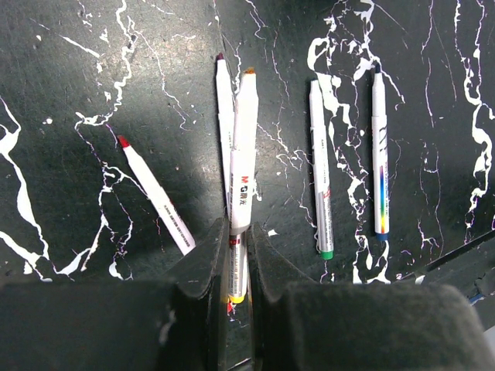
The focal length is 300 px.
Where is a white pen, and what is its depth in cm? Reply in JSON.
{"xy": [320, 154], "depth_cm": 20.5}
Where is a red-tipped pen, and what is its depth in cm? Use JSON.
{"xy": [124, 143], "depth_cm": 16.4}
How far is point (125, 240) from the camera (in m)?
0.182
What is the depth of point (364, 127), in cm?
22.1
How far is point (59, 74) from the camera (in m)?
0.151
